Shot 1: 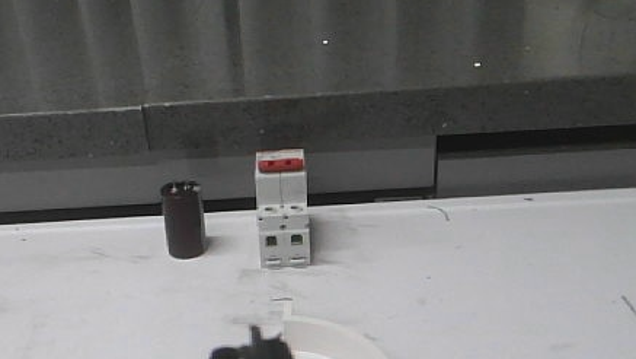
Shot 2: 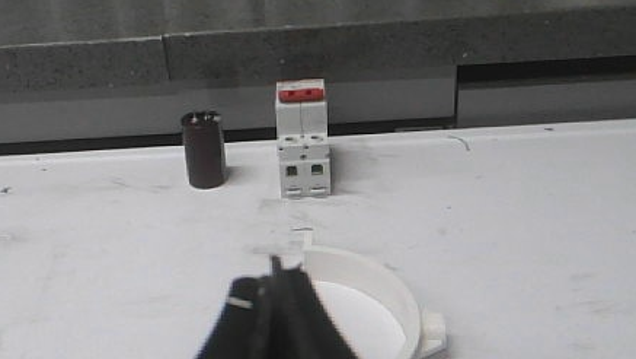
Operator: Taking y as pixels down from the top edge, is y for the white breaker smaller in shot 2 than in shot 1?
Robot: yes
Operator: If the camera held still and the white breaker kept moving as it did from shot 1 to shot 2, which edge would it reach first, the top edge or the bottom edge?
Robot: the top edge
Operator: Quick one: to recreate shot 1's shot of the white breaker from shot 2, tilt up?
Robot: yes
